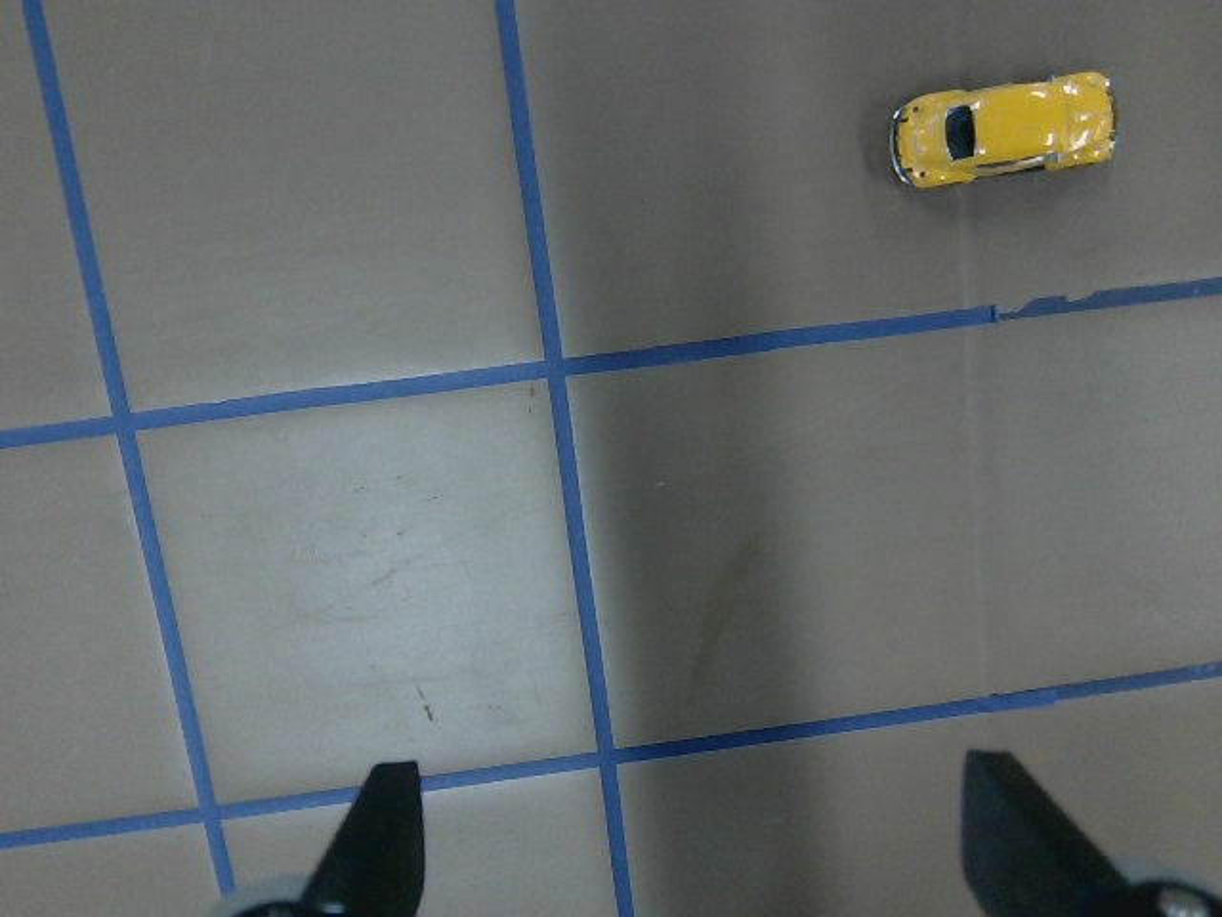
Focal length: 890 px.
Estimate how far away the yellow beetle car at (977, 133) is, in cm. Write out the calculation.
Actual size ≈ 11.4 cm
Edge pixels: (890, 146), (1113, 115)
Size in the image = √((1113 − 890)² + (146 − 115)²) = 225 px
Depth = focal length × actual size ÷ size in the image = 890 × 11.4 ÷ 225 = 45.1 cm
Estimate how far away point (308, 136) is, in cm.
47.2
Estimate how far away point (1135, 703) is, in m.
0.558
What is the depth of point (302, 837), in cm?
54.1
